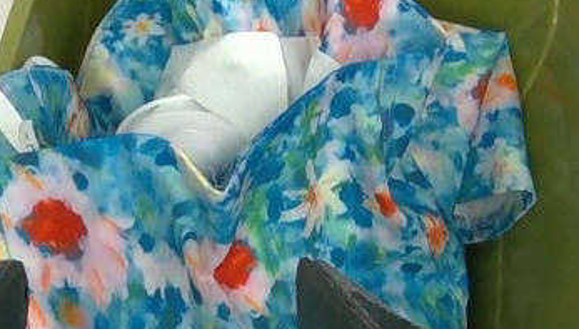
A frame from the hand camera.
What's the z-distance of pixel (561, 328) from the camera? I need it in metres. 0.362 metres
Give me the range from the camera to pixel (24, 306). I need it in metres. 0.137 metres
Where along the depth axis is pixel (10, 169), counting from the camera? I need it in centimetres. 22.9 centimetres
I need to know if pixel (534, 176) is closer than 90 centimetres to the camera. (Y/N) Y
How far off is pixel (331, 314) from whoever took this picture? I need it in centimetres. 12.0 centimetres
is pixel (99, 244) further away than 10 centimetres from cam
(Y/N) Y
